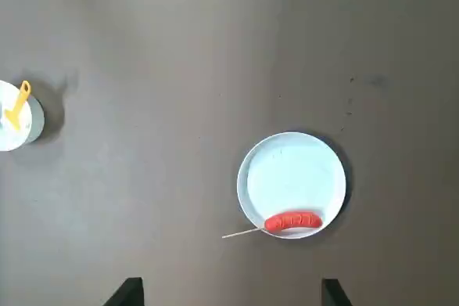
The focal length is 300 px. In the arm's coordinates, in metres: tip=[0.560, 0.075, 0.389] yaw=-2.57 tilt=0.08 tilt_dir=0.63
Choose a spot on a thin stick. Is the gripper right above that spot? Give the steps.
Thin stick: pixel (258, 228)
Where the gripper would land: (265, 180)
Gap right in the picture ≈ -0.012 m
Gap up in the picture ≈ -0.086 m
Picture right, in the arm's axes = (cos(yaw), sin(yaw)) = (cos(-2.57), sin(-2.57)) = (-0.841, -0.541)
Picture up, in the arm's axes = (-sin(yaw), cos(yaw)) = (0.541, -0.841)
Move = gap right × picture right + gap up × picture up = -0.012 × (-0.841, -0.541) + (-0.086) × (0.541, -0.841) = (-0.036, 0.079) m
Target = tip + move = (0.560, 0.075) + (-0.036, 0.079) = (0.524, 0.154) m
Length of the move = √((-0.036)² + 0.079²) = 0.087 m
Lined up (within 0.02 m)? 0.087 ≥ 0.02, so no
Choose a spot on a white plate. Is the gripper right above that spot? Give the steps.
White plate: pixel (291, 171)
Where the gripper would land: (265, 180)
Gap right in the picture ≈ 0.045 m
Gap up in the picture ≈ 0.015 m
Picture right, in the arm's axes = (cos(yaw), sin(yaw)) = (cos(-2.57), sin(-2.57)) = (-0.841, -0.541)
Picture up, in the arm's axes = (-sin(yaw), cos(yaw)) = (0.541, -0.841)
Move = gap right × picture right + gap up × picture up = 0.045 × (-0.841, -0.541) + 0.015 × (0.541, -0.841) = (-0.030, -0.037) m
Target = tip + move = (0.560, 0.075) + (-0.030, -0.037) = (0.530, 0.038) m
Length of the move = √((-0.030)² + (-0.037)²) = 0.048 m
Lined up (within 0.02 m)? 0.048 ≥ 0.02, so no
